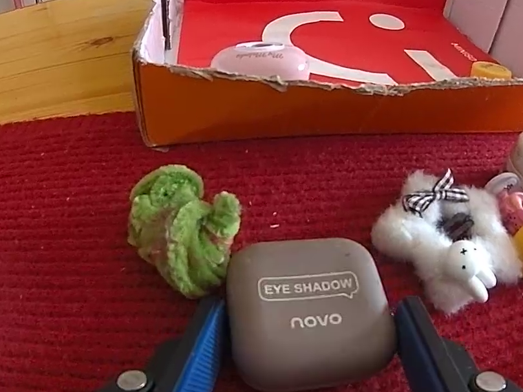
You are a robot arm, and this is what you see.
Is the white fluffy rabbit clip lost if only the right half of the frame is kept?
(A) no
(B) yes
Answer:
(A) no
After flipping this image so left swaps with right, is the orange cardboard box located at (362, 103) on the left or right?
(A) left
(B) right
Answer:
(A) left
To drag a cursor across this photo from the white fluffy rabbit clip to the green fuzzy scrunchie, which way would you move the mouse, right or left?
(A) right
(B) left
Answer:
(B) left
